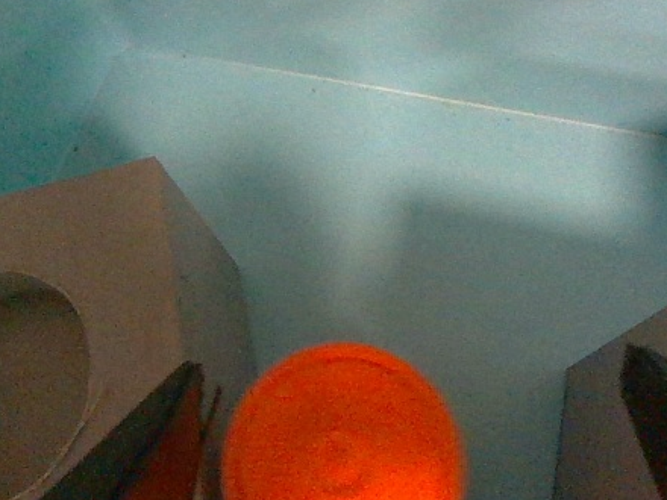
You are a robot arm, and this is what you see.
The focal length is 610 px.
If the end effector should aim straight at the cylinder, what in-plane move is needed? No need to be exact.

7 millimeters left; 21 millimeters down

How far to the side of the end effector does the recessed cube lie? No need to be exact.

84 millimeters left

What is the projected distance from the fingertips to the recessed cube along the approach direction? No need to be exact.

30 millimeters

